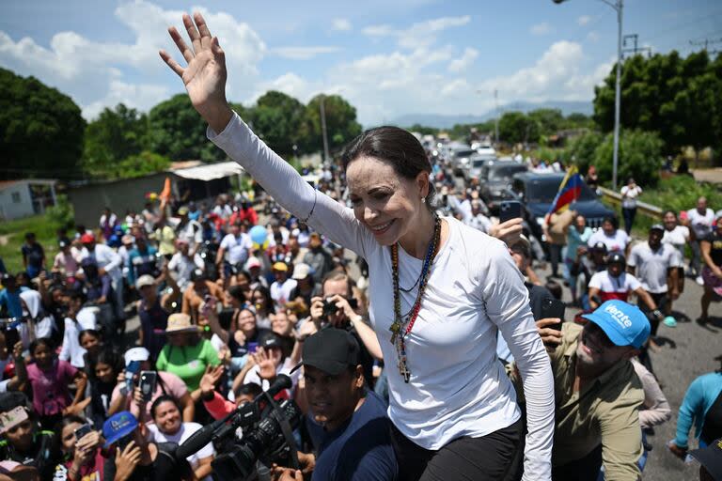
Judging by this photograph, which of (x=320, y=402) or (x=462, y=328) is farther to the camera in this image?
(x=320, y=402)

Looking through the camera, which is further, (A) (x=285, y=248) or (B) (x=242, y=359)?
(A) (x=285, y=248)

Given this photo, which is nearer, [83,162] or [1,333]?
[1,333]

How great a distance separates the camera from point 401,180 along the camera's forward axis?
1.48 m

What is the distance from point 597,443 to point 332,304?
149cm

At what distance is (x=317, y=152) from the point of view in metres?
67.3

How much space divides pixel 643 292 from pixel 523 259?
7.47 ft

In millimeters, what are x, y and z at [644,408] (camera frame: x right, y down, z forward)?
(1681, 995, 2775)

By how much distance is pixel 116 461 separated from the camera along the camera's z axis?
9.79ft

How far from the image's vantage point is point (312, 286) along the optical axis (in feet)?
21.0

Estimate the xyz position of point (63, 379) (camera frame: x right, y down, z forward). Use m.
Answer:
(-3.17, 1.48, 4.98)

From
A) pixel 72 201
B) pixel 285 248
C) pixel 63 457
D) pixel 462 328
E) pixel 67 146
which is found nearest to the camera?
pixel 462 328

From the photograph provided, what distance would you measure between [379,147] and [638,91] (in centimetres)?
3081

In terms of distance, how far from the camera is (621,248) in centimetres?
699

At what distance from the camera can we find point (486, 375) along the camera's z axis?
5.22 ft

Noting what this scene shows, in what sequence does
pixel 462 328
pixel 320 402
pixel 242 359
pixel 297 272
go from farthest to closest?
pixel 297 272 > pixel 242 359 > pixel 320 402 > pixel 462 328

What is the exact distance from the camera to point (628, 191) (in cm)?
1164

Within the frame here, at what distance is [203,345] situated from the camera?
15.3ft

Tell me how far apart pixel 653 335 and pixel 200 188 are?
826 inches

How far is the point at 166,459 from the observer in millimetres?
3100

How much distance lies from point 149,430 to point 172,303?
3.36m

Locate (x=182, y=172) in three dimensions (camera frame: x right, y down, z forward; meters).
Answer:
(-8.20, -3.14, 21.53)

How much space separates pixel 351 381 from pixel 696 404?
8.09ft
